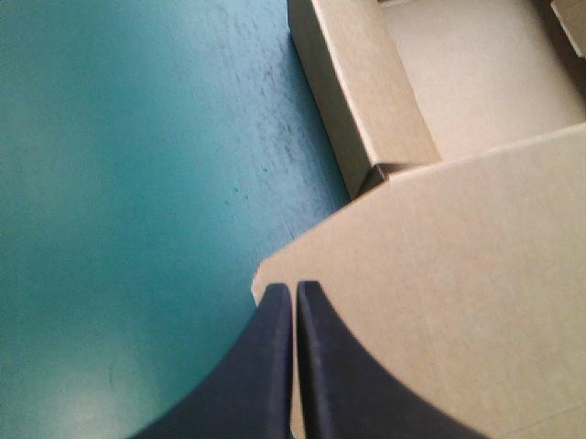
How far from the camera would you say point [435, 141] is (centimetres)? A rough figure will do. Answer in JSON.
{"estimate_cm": 39}

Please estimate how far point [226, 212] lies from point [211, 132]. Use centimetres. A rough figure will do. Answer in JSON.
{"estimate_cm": 7}

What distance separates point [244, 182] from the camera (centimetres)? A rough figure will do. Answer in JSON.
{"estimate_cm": 38}

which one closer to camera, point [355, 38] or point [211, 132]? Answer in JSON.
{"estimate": "point [355, 38]"}

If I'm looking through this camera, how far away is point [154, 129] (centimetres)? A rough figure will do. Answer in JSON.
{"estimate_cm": 39}

